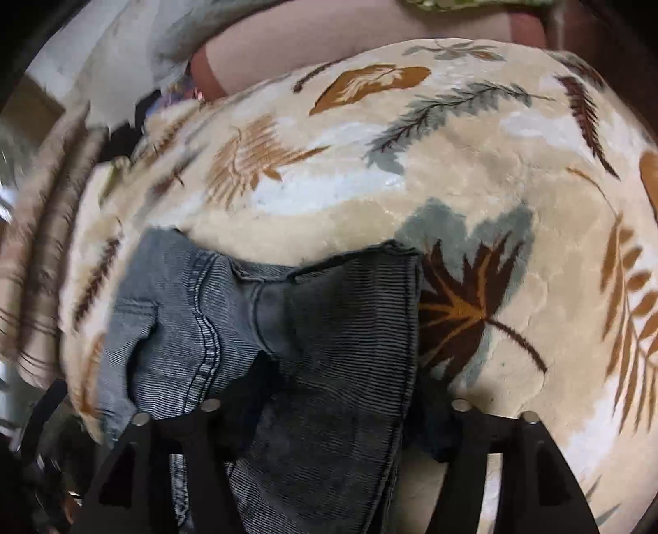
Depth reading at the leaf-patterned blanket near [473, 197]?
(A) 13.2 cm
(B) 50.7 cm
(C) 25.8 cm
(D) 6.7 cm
A
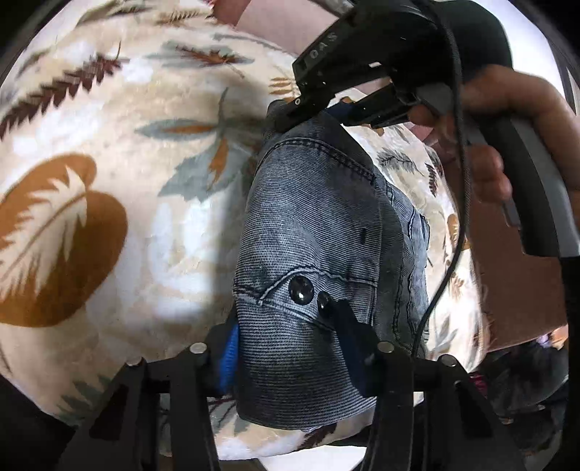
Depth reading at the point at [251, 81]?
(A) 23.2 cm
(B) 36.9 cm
A
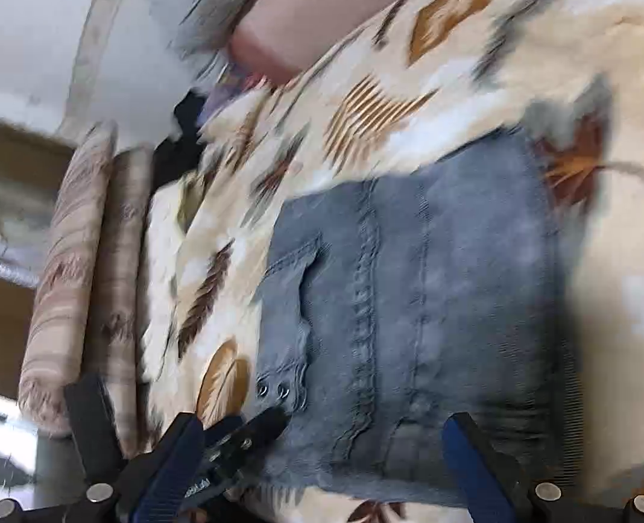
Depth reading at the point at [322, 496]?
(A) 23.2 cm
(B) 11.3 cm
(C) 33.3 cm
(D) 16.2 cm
A
